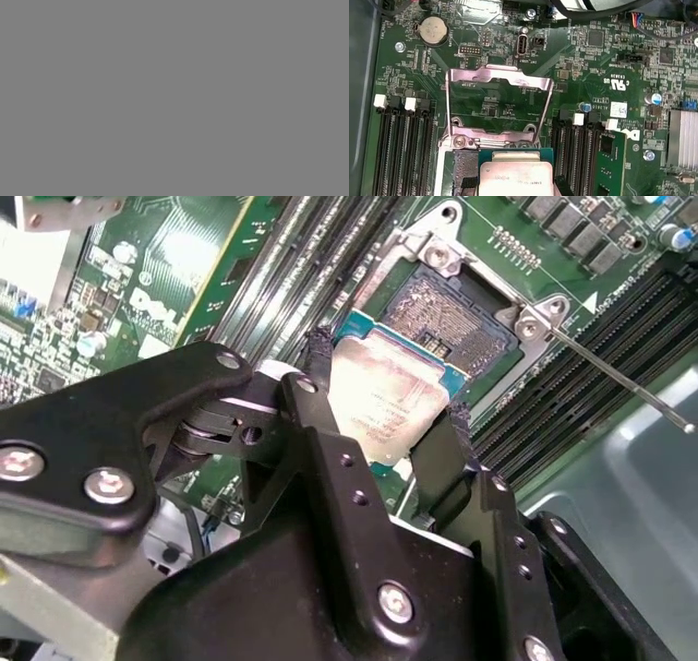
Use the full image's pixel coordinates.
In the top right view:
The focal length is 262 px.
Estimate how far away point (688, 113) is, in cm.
19.1
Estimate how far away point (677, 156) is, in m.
0.188
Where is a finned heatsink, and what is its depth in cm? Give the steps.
Pixel: (689, 140)
Edges: (688, 169), (692, 112)
Size in the image = sqrt((692 - 688)**2 + (169 - 112)**2) = 57 px
Real size ~ 4.2 cm
Depth = focal length * real size / size in the image = 262 * 4.2 / 57 = 19.3 cm
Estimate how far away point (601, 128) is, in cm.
18.7
